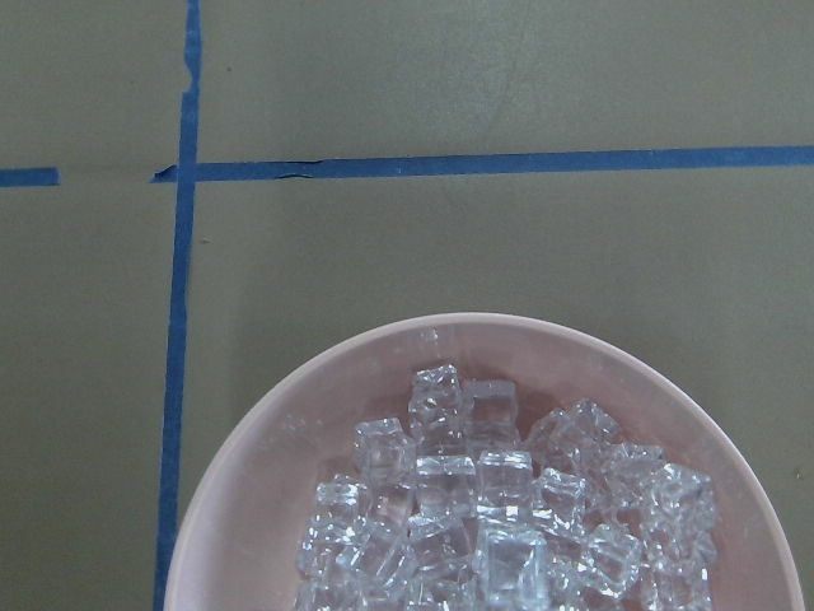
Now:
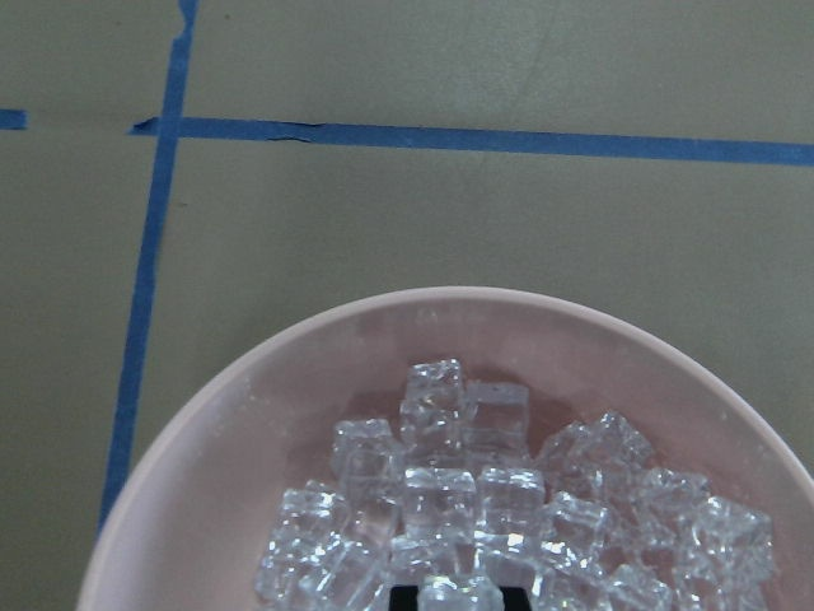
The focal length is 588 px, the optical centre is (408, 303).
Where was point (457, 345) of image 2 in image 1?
[453, 353]
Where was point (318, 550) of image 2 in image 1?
[349, 532]
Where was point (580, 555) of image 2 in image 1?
[565, 519]
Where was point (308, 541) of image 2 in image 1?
[340, 525]
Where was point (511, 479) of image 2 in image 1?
[505, 461]
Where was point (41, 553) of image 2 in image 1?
[111, 552]
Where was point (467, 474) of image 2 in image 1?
[468, 459]
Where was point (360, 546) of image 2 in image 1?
[383, 526]
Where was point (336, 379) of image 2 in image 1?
[353, 391]
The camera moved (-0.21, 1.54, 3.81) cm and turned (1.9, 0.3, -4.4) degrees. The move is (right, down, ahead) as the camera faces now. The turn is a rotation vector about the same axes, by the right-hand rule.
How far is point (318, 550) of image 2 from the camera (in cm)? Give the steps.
In image 1: (349, 532)
Lens distortion: small
With the camera's turn undone = (349, 532) rotated by (-1.9, -0.3, 4.4) degrees = (327, 549)
Parallax in x = 327 − 318 = 9 px, too small to triangulate
Estimated depth ≈ 20.3 cm
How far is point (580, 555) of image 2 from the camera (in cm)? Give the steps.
In image 1: (565, 519)
Lens distortion: small
With the camera's turn undone = (565, 519) rotated by (-1.9, -0.3, 4.4) degrees = (546, 553)
Parallax in x = 546 − 580 = -34 px
Pixels from centre = 546 − 408 = 138 px
Depth = (focal length × move right − pixels from centre × move ahead) ÷ parallax = (588 × (-0.21) − 138 × 3.81) ÷ (-34) = (-123.48 − 525.78) ÷ (-34) = -649.26 ÷ (-34) = 19.1 cm
